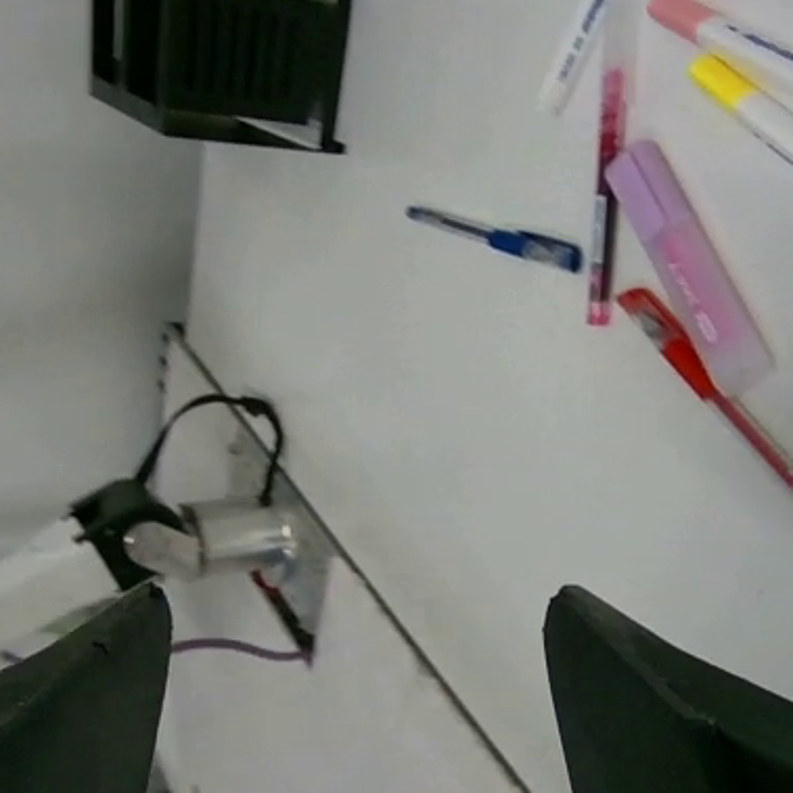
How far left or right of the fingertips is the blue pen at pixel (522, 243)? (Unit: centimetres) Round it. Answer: right 8 cm
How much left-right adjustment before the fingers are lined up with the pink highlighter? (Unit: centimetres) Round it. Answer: right 14 cm
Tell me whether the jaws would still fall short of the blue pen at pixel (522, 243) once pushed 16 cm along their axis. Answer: yep
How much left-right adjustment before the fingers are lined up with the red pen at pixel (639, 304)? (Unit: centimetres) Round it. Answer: right 12 cm
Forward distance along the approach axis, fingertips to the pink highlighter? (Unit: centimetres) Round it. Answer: 19 cm
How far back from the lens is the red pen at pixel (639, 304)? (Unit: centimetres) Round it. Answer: 36 cm
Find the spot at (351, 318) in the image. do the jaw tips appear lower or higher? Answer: lower
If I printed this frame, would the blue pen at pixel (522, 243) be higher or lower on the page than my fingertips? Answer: higher
